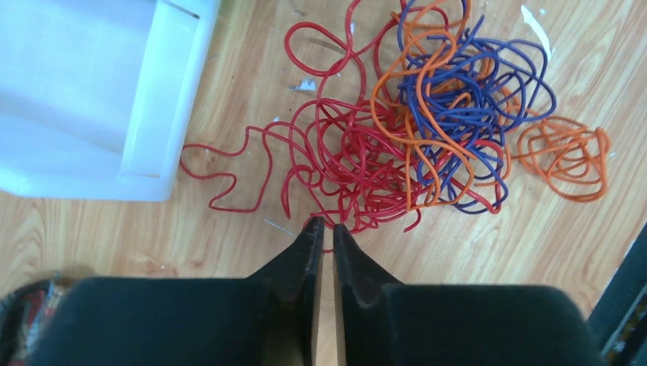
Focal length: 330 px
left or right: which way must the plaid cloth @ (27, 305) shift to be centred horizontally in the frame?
Right

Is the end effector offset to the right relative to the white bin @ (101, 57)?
Yep

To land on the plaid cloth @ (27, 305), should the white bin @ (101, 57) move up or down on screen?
Down

